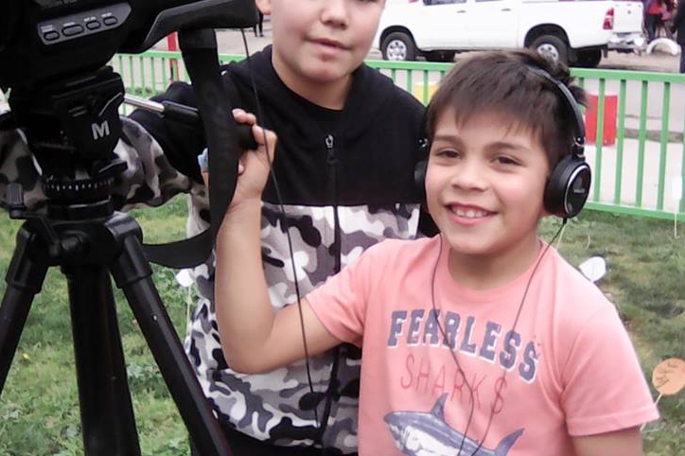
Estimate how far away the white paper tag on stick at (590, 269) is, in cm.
286.9
